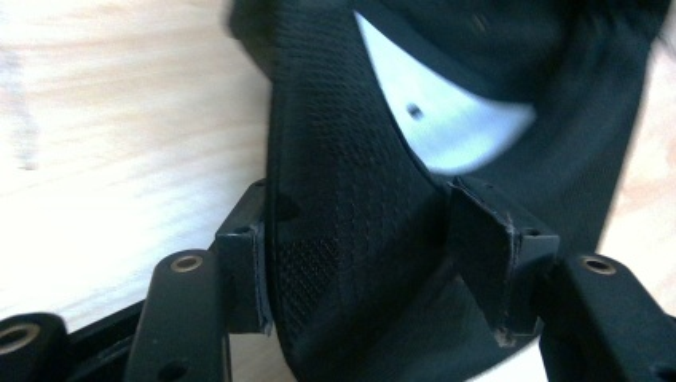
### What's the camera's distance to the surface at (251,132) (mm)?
178 millimetres

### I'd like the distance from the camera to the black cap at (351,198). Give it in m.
0.093 metres

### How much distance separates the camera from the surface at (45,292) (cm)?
12.6 centimetres

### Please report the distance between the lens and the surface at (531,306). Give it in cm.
7.6 centimetres

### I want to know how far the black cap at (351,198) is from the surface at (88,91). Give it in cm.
15.7 centimetres

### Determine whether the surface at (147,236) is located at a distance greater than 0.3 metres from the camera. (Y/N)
N

